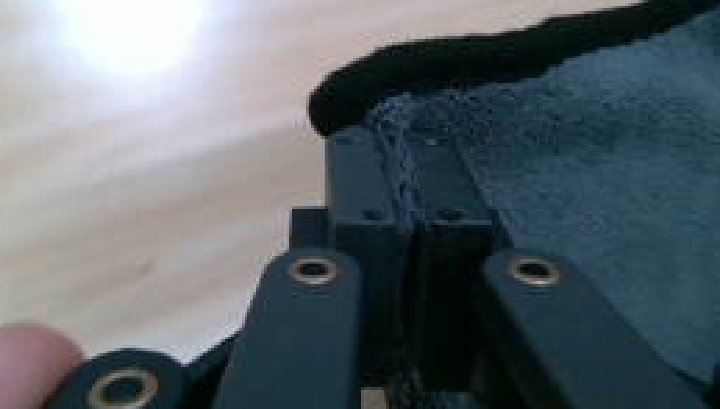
what is distance of the spot at (398, 126) to the camera
0.127 m.
depth from camera for the spot at (98, 9)
0.285 m.
i need the depth for the spot at (501, 340)
0.071 m.
Distance of the spot at (132, 223) from the lens?
0.223 m.
For this photo, is the spot at (223, 118) or the spot at (651, 218) closer to the camera?
The spot at (651, 218).
Give me the depth of the spot at (460, 243).
0.084 m.
